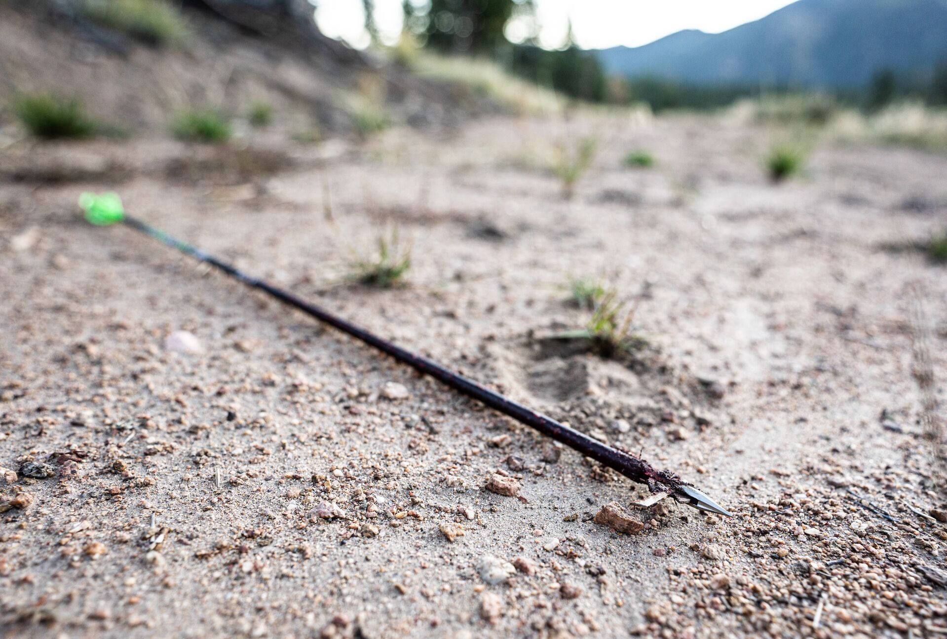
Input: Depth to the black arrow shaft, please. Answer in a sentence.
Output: The distance between the camera and the black arrow shaft comes out to 46.3 cm.
